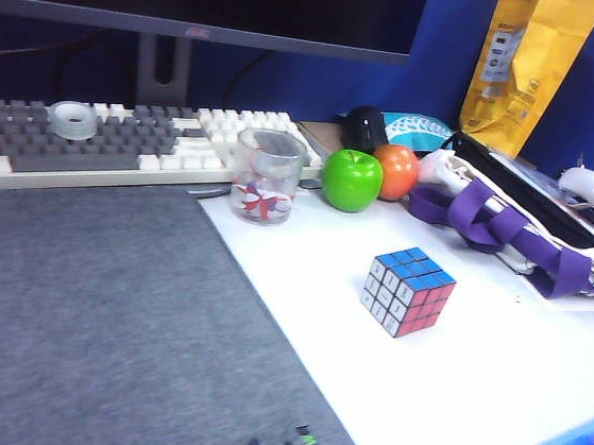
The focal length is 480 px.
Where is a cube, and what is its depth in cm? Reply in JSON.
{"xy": [407, 288], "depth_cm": 42.9}
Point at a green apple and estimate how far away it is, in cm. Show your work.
Pixel: (353, 173)
Endpoints: (322, 172), (380, 189)
Span in the image = √((380 − 322)² + (189 − 172)²) = 60 px
Real span ≈ 7.9 cm
Distance = focal length × real span ÷ span in the image = 480 × 7.9 ÷ 60 = 63.2 cm
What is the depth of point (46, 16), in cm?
43.7
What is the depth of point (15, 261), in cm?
38.5
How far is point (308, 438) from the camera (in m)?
0.31
